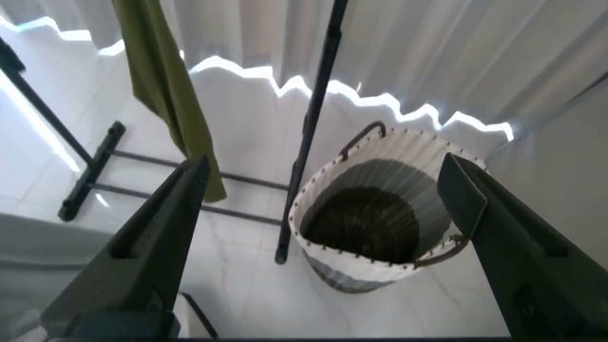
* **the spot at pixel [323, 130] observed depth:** 1351 mm
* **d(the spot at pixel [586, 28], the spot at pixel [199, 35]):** 1431 mm
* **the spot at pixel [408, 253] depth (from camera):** 980 mm
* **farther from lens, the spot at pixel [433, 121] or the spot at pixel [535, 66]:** the spot at pixel [433, 121]
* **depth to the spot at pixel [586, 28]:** 1021 mm
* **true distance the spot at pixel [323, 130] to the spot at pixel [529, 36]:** 822 mm
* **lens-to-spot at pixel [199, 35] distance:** 1310 mm
